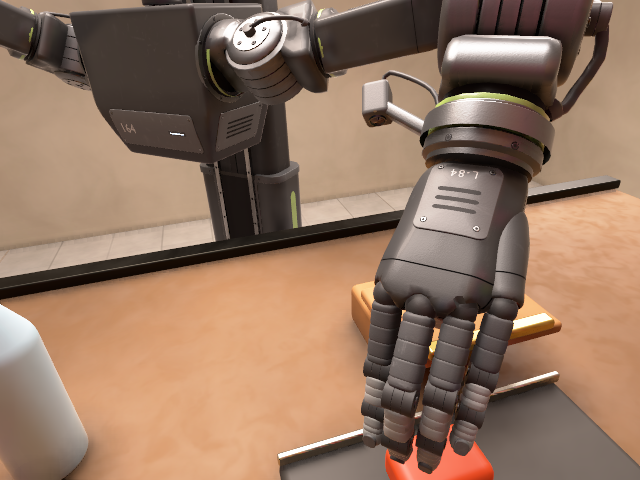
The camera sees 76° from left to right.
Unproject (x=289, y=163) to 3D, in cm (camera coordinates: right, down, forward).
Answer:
(-6.7, -16.8, 90.4)

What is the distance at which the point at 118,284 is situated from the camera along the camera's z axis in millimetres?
579

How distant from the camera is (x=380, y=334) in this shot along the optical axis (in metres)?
0.194

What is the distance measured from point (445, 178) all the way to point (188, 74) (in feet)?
1.692

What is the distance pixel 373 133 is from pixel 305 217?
75.9cm

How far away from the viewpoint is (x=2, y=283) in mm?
561

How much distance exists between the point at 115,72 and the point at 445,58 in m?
0.636

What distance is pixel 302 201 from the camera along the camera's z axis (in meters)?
2.927

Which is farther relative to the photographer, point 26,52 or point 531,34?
point 26,52

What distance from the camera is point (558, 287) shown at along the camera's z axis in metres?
0.531

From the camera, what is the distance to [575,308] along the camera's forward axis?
49.3 cm

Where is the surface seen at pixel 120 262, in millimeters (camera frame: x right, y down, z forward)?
(-289, 33, 597)

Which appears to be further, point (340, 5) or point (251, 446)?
point (340, 5)

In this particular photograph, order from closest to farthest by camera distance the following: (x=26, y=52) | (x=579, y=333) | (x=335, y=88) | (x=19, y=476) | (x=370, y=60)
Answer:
(x=19, y=476) → (x=579, y=333) → (x=370, y=60) → (x=26, y=52) → (x=335, y=88)

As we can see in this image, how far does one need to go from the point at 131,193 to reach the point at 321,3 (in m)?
1.612

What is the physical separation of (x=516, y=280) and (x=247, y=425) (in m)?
0.286

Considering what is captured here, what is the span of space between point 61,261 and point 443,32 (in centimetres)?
264.4

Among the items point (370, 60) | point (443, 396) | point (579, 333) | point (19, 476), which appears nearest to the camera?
point (443, 396)

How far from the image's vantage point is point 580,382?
39.6 centimetres

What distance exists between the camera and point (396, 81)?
8.958 feet

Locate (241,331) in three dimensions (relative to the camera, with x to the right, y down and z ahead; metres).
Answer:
(-0.092, 0.107, 0.481)

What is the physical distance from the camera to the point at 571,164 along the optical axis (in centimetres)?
278.4

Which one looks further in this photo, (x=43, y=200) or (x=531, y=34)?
(x=43, y=200)
